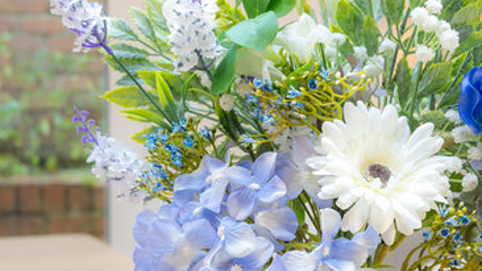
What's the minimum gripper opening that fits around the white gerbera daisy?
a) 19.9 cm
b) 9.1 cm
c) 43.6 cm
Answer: b
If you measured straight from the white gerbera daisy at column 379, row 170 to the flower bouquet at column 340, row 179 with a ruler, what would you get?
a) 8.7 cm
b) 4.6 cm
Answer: b
